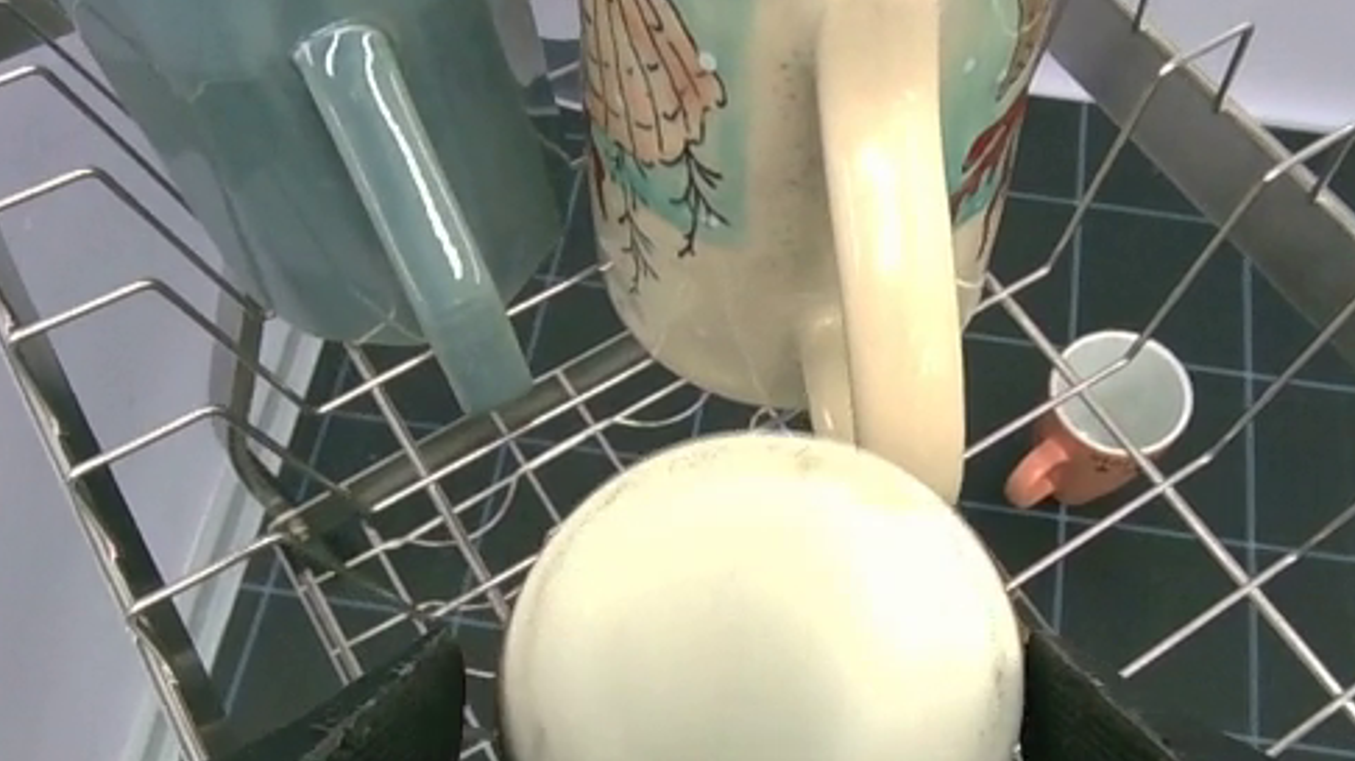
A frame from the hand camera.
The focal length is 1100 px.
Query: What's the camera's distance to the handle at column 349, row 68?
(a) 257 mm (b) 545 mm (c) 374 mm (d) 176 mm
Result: d
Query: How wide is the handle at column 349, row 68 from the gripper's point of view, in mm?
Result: 14 mm
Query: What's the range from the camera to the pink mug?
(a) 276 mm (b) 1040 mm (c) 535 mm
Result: c
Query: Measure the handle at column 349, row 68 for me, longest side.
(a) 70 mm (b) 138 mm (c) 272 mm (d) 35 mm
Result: a
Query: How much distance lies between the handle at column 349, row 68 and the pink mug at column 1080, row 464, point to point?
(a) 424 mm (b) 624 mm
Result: a
